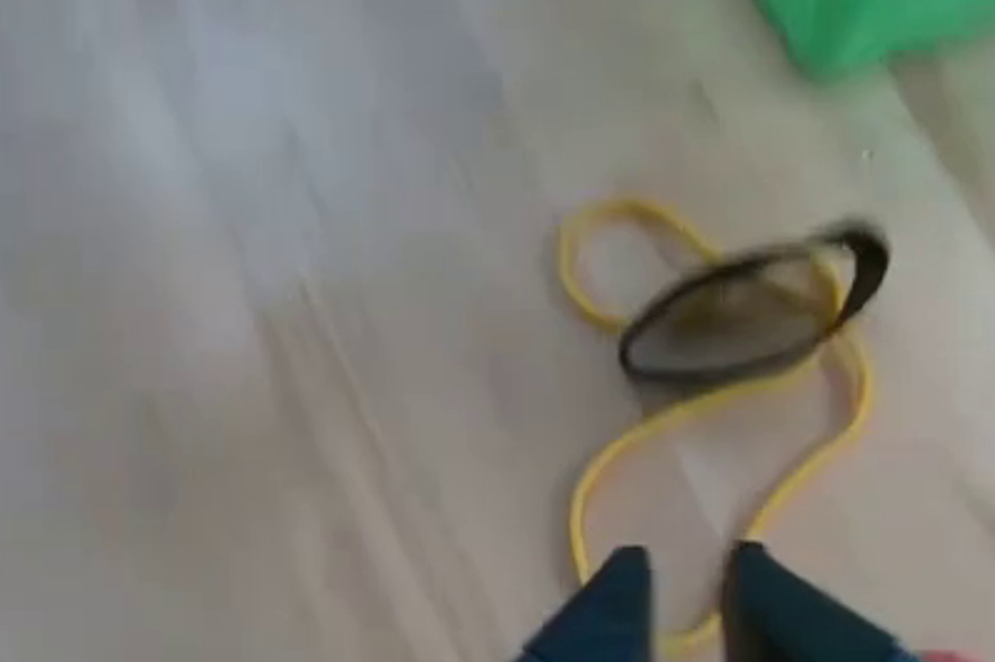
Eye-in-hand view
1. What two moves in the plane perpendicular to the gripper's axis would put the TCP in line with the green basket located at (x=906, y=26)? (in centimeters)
5.2 cm to the right; 7.8 cm up
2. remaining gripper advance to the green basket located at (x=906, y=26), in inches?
4.0 in
